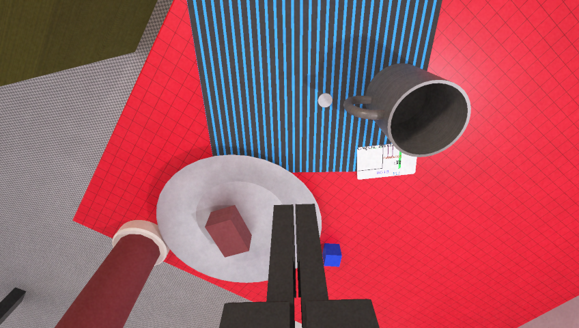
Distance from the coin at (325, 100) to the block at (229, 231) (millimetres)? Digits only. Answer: 239
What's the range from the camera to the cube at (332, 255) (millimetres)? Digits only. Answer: 465
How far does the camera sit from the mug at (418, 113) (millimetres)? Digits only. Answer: 365
